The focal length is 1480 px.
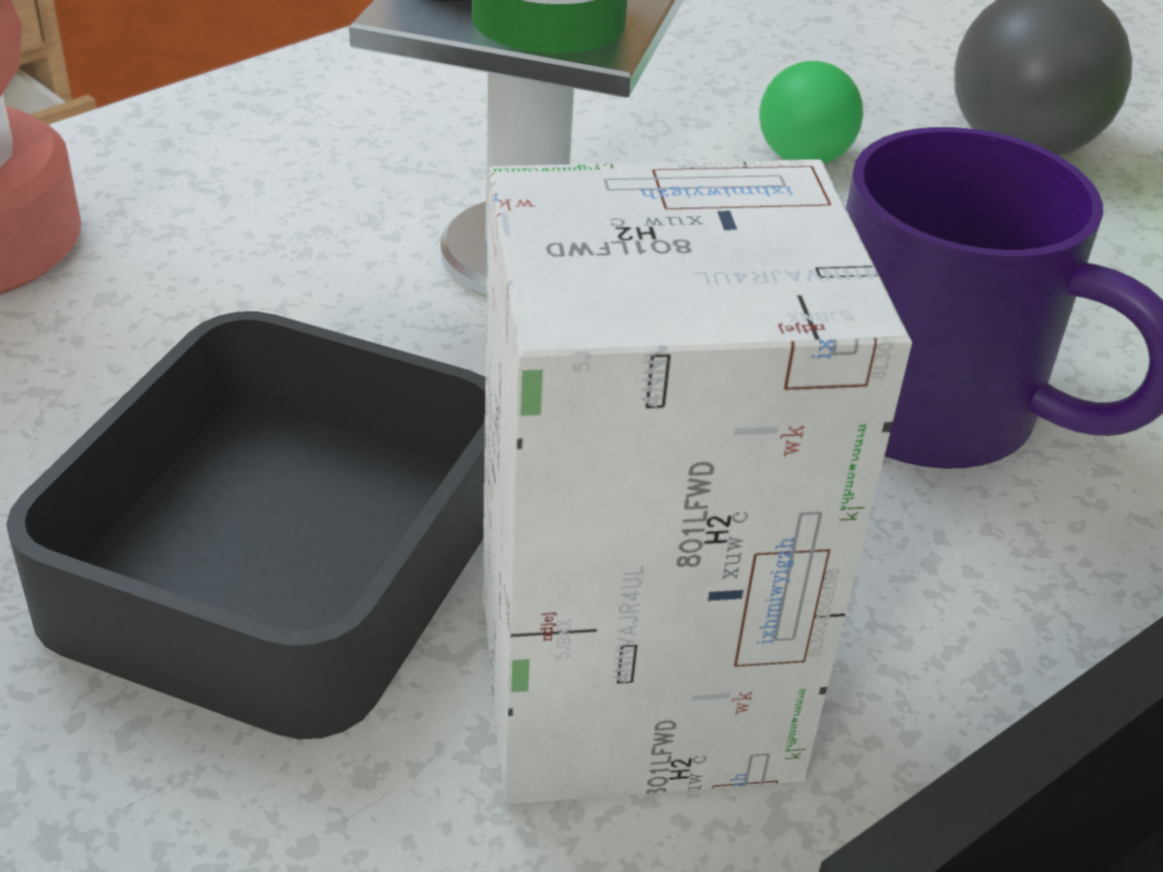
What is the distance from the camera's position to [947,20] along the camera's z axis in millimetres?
691

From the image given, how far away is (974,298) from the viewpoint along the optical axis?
1.334 feet

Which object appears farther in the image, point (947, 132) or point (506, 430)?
point (947, 132)

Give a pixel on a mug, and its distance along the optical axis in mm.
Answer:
(990, 296), 406 mm

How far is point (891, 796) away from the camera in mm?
354

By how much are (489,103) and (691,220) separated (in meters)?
0.20

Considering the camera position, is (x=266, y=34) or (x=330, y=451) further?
(x=266, y=34)

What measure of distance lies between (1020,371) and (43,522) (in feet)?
0.89

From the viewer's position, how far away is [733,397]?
273mm

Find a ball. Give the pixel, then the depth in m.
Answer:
(1044, 71), 0.548 m

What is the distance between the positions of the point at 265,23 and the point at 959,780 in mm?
2301

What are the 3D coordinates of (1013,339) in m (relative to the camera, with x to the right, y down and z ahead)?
(0.121, -0.027, 0.417)

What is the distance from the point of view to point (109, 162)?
556 mm

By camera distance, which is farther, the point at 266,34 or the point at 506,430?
the point at 266,34

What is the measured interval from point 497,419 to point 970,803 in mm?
123

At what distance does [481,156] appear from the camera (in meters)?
0.57

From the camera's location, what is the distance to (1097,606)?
406 millimetres

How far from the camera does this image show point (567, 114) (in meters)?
0.48

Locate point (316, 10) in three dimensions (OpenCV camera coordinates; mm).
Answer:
(-433, -695, 2422)
